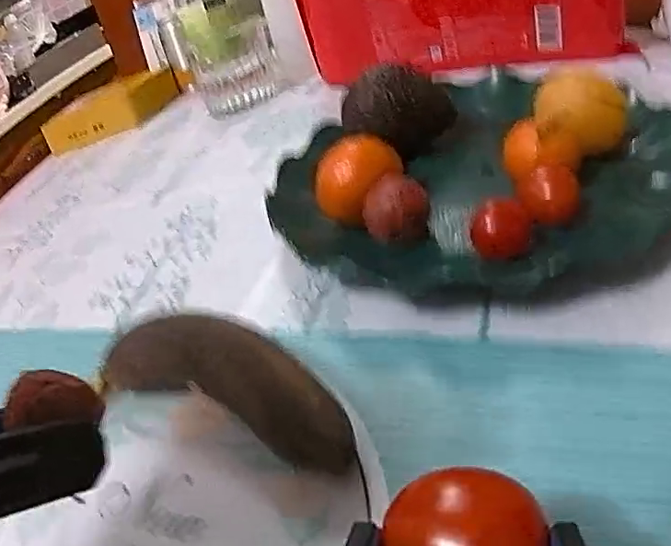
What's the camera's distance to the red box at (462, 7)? around 44.2 centimetres
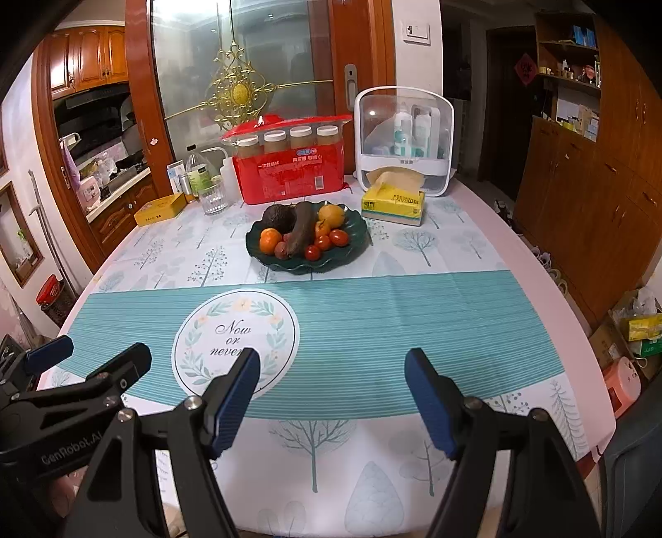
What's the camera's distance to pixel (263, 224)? around 52.2 centimetres
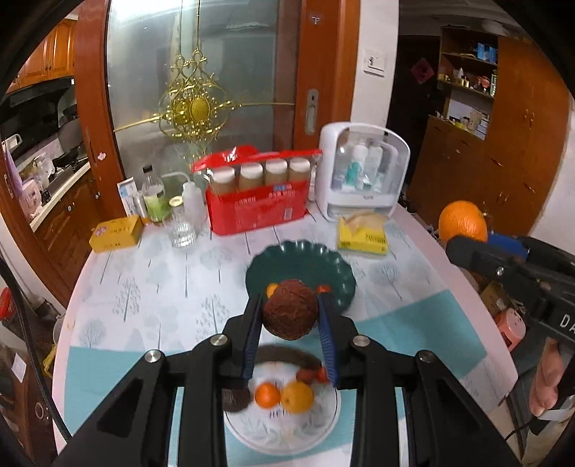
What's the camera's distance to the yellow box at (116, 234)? around 52.5 centimetres
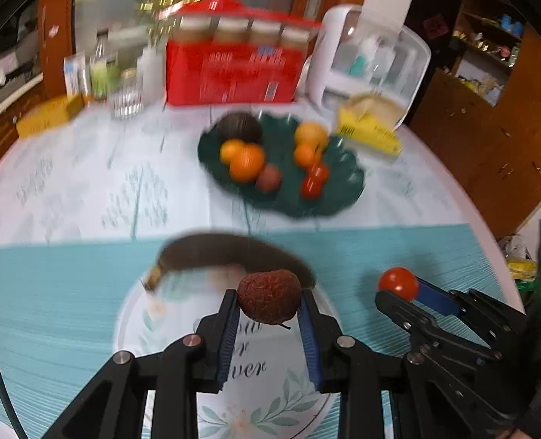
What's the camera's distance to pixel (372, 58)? around 45.3 centimetres
